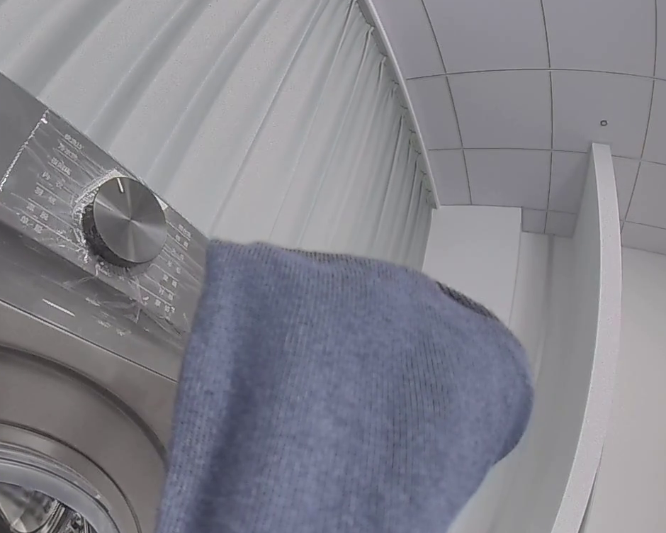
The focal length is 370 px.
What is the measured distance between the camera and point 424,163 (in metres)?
3.006

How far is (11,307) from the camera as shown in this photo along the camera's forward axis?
6.11 inches

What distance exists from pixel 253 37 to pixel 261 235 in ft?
2.285

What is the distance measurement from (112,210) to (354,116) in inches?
72.36

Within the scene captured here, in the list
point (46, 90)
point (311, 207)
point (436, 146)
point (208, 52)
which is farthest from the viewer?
point (436, 146)

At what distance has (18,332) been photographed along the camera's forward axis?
157 mm

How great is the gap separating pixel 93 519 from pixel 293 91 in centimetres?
150.5

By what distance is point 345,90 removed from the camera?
1809 mm

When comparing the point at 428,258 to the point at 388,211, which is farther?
the point at 428,258

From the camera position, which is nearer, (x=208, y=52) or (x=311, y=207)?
(x=208, y=52)

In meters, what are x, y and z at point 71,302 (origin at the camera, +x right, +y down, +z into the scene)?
(-0.158, 0.015, 0.189)

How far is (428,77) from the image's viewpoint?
7.798ft

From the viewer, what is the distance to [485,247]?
312.0cm

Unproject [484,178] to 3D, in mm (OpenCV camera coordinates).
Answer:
(1207, -710, 3035)

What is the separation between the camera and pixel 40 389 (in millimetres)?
174

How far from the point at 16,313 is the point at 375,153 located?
6.916 feet

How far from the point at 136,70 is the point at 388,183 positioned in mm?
1694

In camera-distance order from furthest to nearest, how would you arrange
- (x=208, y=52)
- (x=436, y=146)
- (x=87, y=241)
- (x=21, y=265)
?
(x=436, y=146)
(x=208, y=52)
(x=87, y=241)
(x=21, y=265)

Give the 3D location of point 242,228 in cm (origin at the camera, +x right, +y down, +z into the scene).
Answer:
(-27.3, -12.3, 114.6)

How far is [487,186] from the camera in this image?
122.29 inches

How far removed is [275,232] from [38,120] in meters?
1.118

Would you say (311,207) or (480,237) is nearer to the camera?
(311,207)

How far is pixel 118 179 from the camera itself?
21.4 centimetres
